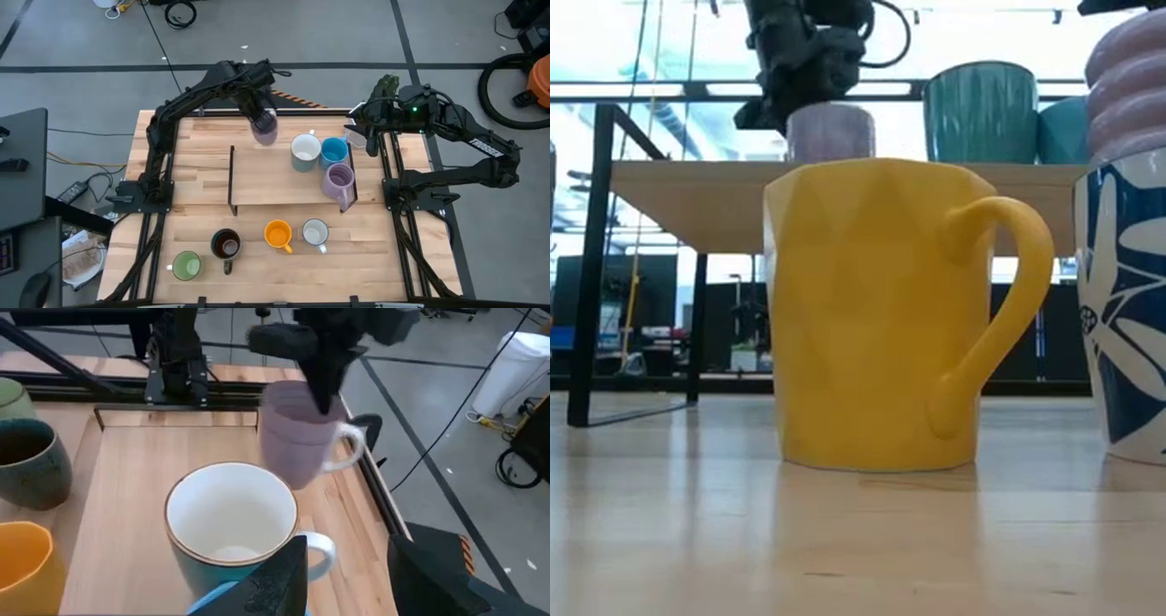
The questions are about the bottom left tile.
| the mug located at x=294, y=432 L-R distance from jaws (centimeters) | 4 left |
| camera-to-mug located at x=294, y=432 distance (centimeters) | 32 |
